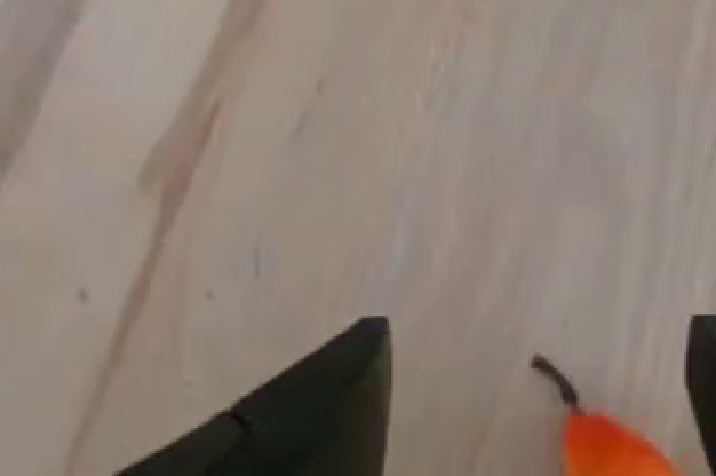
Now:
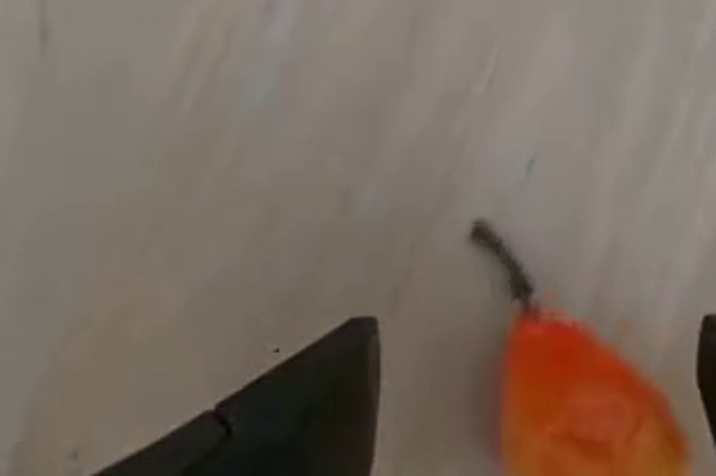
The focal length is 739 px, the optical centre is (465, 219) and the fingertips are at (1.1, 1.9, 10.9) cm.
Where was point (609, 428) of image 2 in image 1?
out of view
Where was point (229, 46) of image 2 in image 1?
[369, 265]
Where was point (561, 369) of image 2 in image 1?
[600, 445]
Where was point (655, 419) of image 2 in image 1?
[665, 474]
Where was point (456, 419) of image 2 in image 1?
out of view
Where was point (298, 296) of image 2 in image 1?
[424, 421]
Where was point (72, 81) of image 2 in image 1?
[276, 297]
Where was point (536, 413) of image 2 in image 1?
[583, 475]
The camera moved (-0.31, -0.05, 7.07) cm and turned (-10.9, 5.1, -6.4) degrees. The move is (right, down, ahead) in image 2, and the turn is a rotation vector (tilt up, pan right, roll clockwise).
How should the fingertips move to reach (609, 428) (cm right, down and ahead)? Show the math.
In image 1: out of view, so can't triangulate
Estimated depth ≈ 10.6 cm
Right of the camera = (x − centre x) × depth ÷ focal length = (609 − 465) × 10.6 ÷ 739 = 2.1 cm
Down from the camera = (y − centre y) × depth ÷ focal length = (428 − 219) × 10.6 ÷ 739 = 3.0 cm
Offset = (right, down, depth) − fingertips = (2.1, 3.0, 10.6) − (1.1, 1.9, 10.9) = (1.0, 1.1, -0.3) cm
Between the fingers? yes
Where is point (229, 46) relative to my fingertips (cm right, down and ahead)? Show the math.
In image 1: (369, 265)
Lens distortion: small
Without the rotation = (369, 265) rotated by (10.9, -5.1, 6.4) degrees = (303, 109)
Disparity in x = 303 − 229 = 74 px
Pixels from centre = 303 − 465 = -162 px
Depth = (focal length × move right − pixels from centre × move ahead) ÷ disparity = (739 × (-0.31) − (-162) × 7.07) ÷ 74 = (-229.09 − (-1145.34)) ÷ 74 = 916.25 ÷ 74 = 12.4 cm
Right of the camera = (x − centre x) × depth ÷ focal length = (229 − 465) × 12.4 ÷ 739 = -4.0 cm
Down from the camera = (y − centre y) × depth ÷ focal length = (46 − 219) × 12.4 ÷ 739 = -2.9 cm
Offset = (right, down, depth) − fingertips = (-4.0, -2.9, 12.4) − (1.1, 1.9, 10.9) = (-5.1, -4.8, 1.5) cm
Between the fingers? no
